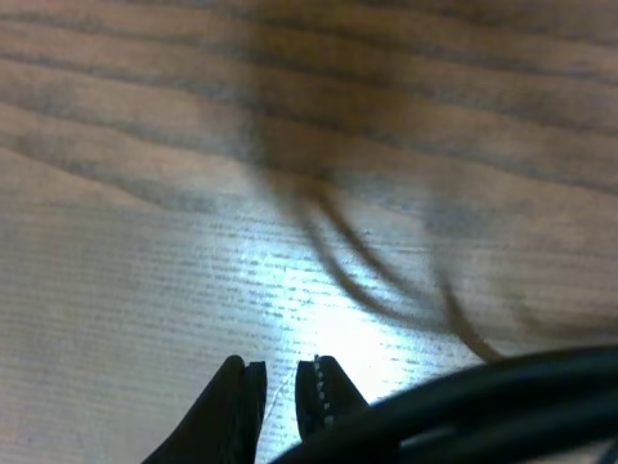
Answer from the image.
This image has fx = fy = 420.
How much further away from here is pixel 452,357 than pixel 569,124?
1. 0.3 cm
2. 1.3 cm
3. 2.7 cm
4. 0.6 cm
3. 2.7 cm
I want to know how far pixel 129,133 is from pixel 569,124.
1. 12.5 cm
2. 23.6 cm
1. 12.5 cm
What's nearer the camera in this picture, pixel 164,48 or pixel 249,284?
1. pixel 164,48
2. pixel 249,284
1. pixel 164,48
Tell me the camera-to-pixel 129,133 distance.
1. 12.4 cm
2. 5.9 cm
1. 12.4 cm
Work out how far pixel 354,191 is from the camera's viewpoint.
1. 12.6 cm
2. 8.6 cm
1. 12.6 cm
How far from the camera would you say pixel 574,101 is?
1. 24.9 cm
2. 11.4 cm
2. 11.4 cm
